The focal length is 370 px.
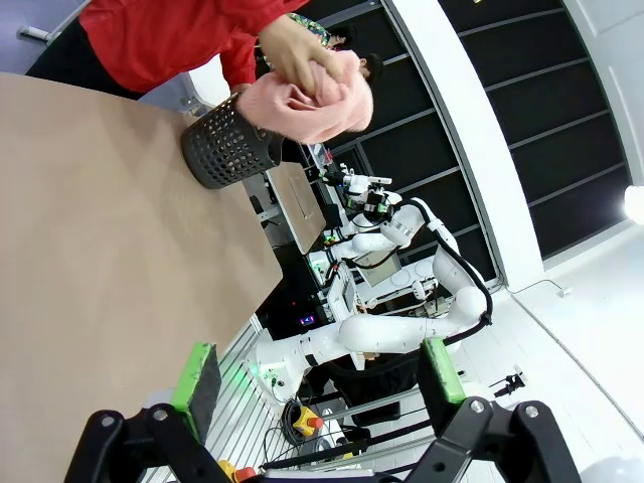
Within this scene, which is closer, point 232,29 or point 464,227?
point 232,29

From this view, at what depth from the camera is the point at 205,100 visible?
1176 mm

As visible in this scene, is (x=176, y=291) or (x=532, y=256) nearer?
(x=176, y=291)

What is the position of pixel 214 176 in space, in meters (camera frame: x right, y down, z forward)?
(-0.274, -0.182, 0.903)

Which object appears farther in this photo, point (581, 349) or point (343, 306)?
point (581, 349)

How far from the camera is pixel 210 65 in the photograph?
1.343m

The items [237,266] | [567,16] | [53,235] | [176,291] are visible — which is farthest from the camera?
[567,16]

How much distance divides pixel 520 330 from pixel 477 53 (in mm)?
3324

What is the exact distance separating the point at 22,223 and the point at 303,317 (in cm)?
241.0

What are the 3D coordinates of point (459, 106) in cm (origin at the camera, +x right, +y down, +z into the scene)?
(167.5, -171.3, 399.7)

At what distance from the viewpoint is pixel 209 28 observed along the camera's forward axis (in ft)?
2.017

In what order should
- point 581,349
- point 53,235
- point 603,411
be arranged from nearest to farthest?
1. point 53,235
2. point 603,411
3. point 581,349

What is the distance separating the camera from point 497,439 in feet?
0.310

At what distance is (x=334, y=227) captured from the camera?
3.227 m

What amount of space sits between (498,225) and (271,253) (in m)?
3.911

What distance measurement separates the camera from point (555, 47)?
3.553m

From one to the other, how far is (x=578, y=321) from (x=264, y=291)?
3564 mm

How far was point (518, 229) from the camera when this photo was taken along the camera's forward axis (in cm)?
424.3

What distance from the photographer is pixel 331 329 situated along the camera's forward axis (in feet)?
3.539

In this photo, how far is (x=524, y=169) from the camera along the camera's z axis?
13.308 feet

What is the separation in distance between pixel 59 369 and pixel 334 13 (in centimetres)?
489.0

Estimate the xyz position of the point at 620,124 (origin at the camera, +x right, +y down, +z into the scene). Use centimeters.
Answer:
(397.0, -163.4, 347.6)

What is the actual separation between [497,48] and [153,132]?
4513 mm
